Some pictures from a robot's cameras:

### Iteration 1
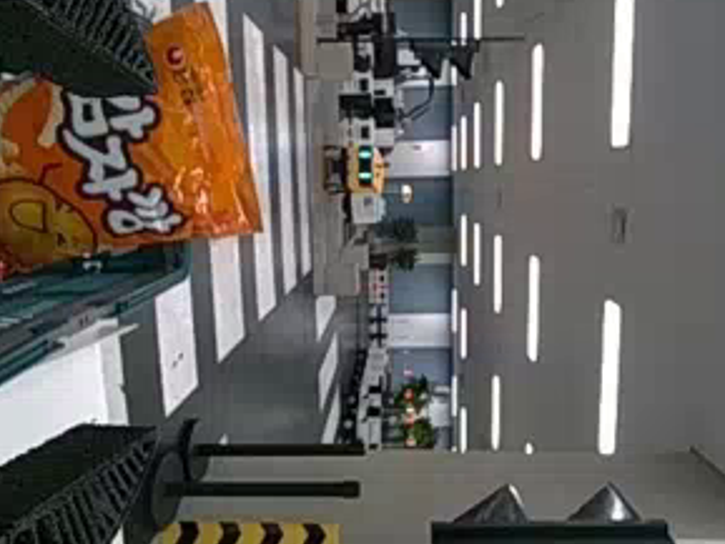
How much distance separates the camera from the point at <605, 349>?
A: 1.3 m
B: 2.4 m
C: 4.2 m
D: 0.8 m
C: 4.2 m
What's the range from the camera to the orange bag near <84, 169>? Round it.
0.4 m.

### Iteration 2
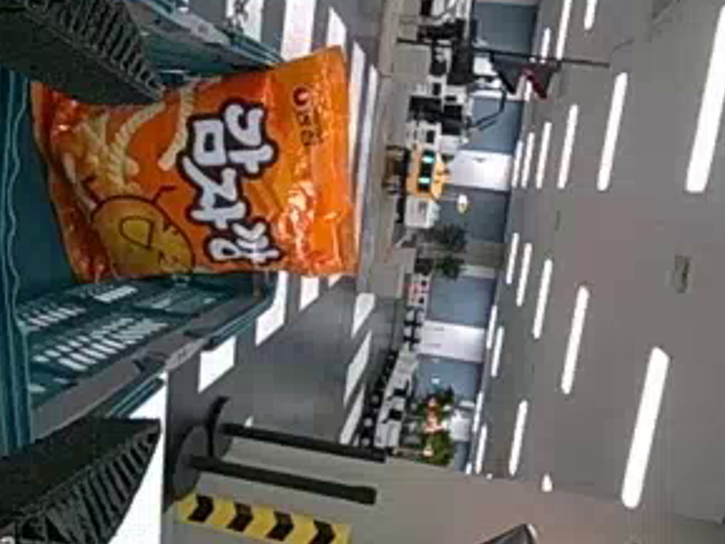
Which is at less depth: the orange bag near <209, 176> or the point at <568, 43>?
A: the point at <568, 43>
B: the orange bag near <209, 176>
B: the orange bag near <209, 176>
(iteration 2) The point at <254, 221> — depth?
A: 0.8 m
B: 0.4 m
B: 0.4 m

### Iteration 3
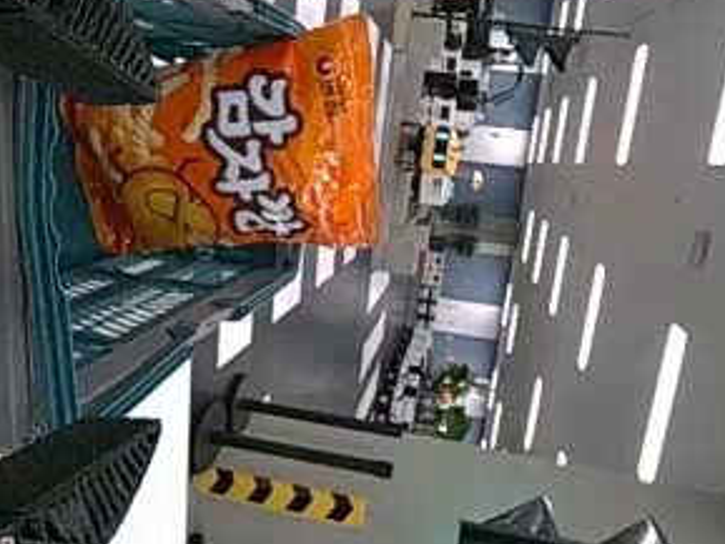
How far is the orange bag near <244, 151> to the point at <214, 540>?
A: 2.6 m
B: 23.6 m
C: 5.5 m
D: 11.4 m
A: 2.6 m
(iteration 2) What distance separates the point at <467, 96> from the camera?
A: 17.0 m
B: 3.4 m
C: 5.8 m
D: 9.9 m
D: 9.9 m

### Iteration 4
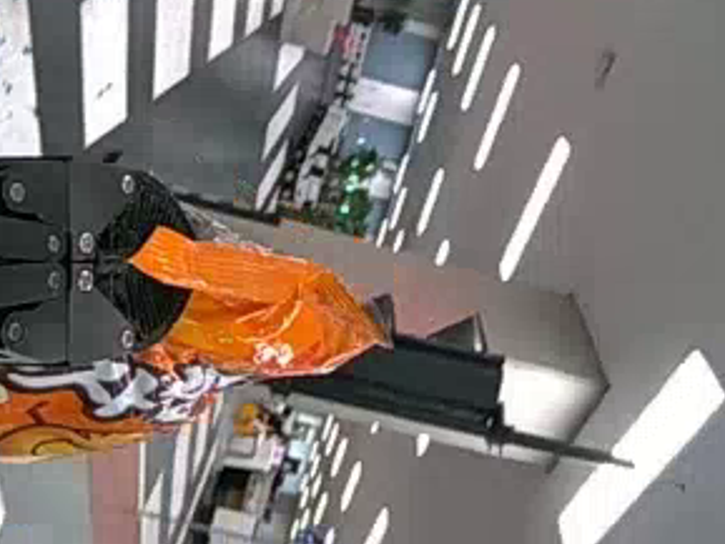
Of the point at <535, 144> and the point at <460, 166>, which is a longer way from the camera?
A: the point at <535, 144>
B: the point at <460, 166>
B: the point at <460, 166>

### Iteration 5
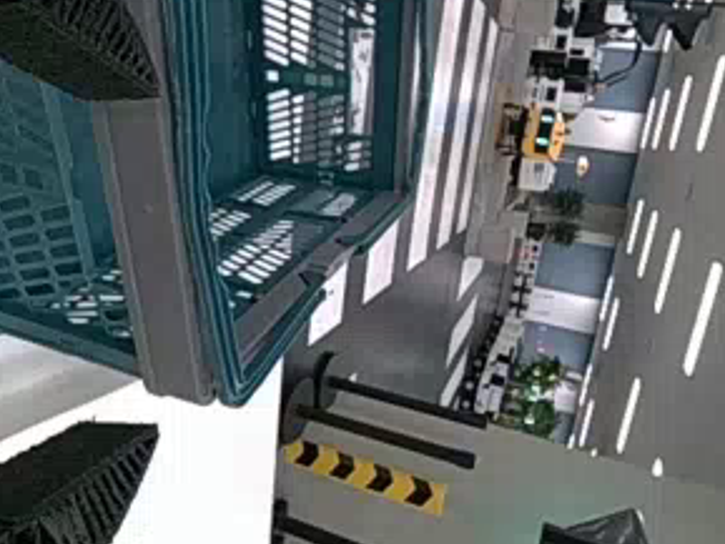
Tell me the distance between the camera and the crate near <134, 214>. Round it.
0.2 m.
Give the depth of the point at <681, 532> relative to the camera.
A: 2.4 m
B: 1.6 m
A: 2.4 m
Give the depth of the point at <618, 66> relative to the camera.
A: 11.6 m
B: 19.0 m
A: 11.6 m
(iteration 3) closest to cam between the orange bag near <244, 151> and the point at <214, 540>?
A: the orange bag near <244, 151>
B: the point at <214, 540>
A: the orange bag near <244, 151>

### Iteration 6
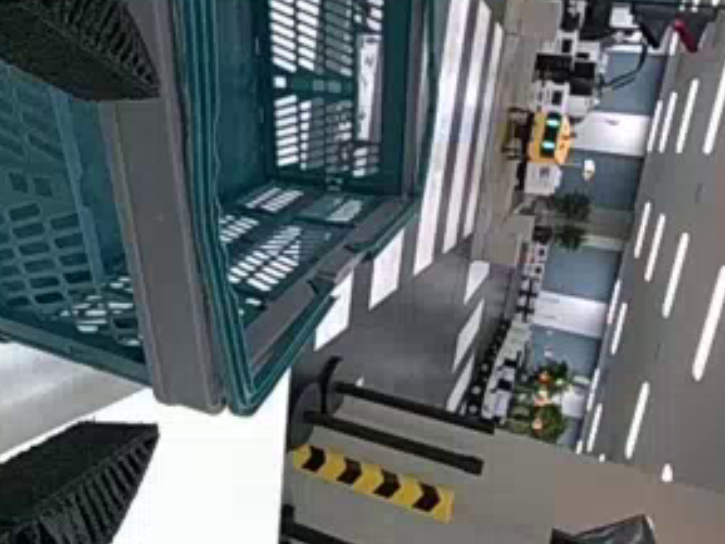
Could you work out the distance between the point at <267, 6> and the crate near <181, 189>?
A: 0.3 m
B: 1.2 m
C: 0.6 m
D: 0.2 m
A: 0.3 m
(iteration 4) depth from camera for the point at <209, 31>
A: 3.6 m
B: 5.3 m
A: 3.6 m
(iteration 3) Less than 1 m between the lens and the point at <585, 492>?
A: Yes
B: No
B: No
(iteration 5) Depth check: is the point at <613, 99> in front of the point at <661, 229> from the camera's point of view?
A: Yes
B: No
B: No
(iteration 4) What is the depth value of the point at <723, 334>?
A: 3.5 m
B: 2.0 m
B: 2.0 m
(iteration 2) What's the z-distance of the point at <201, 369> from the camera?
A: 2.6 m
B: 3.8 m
A: 2.6 m
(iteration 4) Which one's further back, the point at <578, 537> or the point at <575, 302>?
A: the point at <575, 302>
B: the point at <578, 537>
A: the point at <575, 302>
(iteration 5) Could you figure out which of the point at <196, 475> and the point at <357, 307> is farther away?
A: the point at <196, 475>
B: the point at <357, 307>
B: the point at <357, 307>
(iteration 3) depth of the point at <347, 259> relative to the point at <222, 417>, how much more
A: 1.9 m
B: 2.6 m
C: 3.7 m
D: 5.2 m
B: 2.6 m
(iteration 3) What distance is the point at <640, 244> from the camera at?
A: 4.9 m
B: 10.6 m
A: 4.9 m
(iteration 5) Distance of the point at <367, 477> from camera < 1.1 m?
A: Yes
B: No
B: No
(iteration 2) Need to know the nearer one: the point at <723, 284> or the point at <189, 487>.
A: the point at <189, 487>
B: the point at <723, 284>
A: the point at <189, 487>
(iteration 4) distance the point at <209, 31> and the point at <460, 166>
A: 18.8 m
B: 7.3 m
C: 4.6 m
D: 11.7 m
C: 4.6 m
